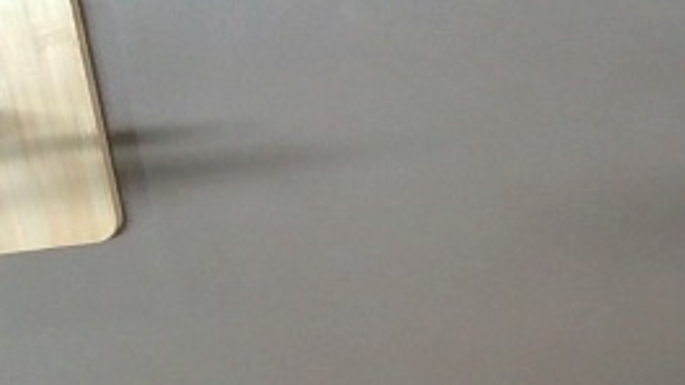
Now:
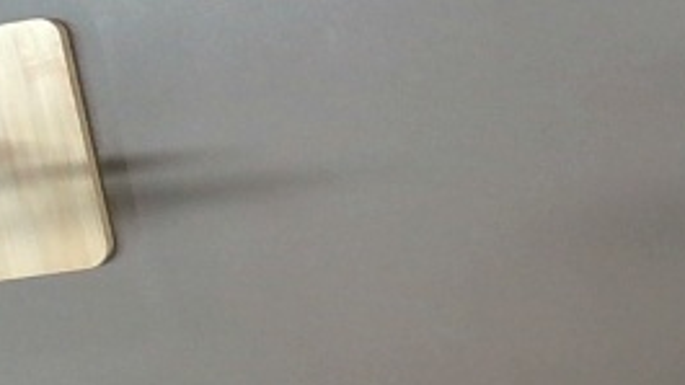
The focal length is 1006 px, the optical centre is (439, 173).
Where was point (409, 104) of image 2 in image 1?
[426, 80]
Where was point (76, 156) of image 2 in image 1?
[85, 127]
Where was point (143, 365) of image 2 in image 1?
[151, 341]
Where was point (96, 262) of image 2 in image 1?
[105, 236]
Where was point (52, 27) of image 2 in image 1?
out of view
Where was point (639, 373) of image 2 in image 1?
[654, 357]
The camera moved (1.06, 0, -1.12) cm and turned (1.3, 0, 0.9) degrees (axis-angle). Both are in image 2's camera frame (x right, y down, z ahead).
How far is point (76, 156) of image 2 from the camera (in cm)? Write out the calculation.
Match in image 1: (85, 127)
Lens distortion: small
Without the rotation = (85, 127) rotated by (-1.3, 0, -0.9) degrees = (85, 155)
Parallax in x = 85 - 76 = 9 px, too small to triangulate
Estimated depth: about 62.2 cm
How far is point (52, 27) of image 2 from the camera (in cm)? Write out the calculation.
Match in image 1: out of view, so can't triangulate
Estimated depth: about 60.7 cm
